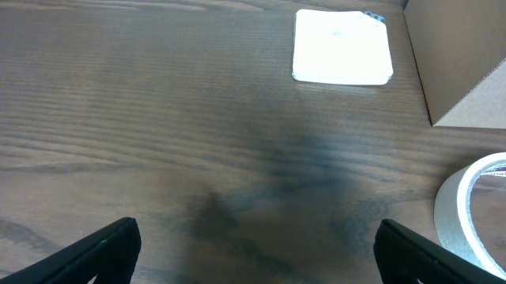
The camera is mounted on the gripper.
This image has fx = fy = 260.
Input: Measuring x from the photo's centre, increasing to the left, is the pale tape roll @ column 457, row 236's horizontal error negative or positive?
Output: negative
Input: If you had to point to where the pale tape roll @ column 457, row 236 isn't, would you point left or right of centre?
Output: left
